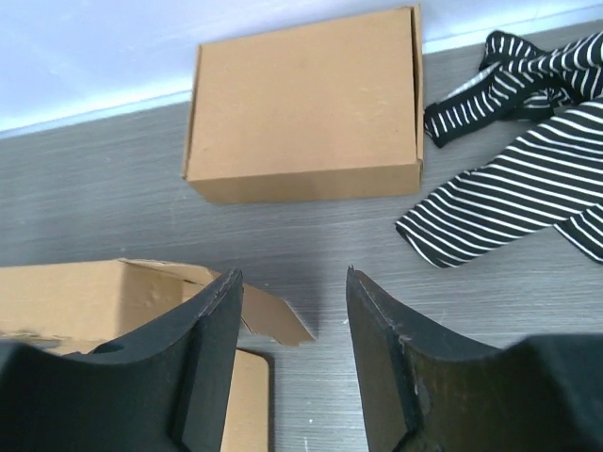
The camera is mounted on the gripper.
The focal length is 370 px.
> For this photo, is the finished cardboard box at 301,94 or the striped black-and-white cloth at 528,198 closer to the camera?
The striped black-and-white cloth.
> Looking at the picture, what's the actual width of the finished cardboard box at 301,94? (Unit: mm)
265 millimetres.
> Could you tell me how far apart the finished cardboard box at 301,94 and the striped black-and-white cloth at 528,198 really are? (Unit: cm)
24.6 centimetres.
